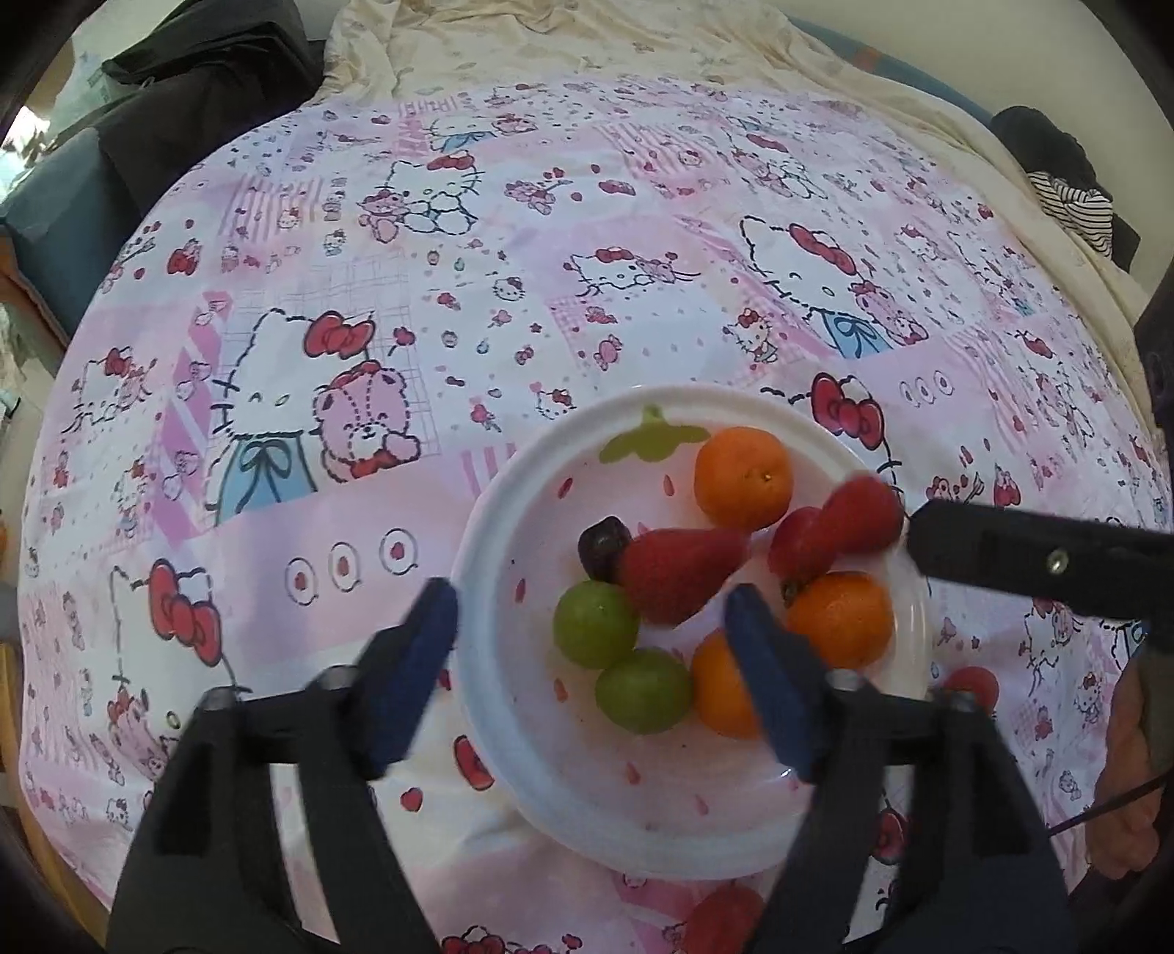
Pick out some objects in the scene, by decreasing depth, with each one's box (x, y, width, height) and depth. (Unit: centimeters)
1. red strawberry: [768, 506, 68, 91]; 16.7 cm
2. orange fruit: [694, 426, 99, 106]; 16.6 cm
3. dark purple fruit: [577, 516, 55, 67]; 16.1 cm
4. red strawberry: [815, 473, 89, 82]; 14.1 cm
5. green lime: [553, 580, 86, 89]; 14.0 cm
6. orange fruit: [785, 571, 109, 98]; 13.9 cm
7. green lime: [595, 648, 98, 87]; 13.2 cm
8. white plate: [453, 385, 476, 494]; 13.1 cm
9. orange fruit: [690, 628, 71, 111]; 12.6 cm
10. red strawberry: [617, 529, 131, 96]; 12.3 cm

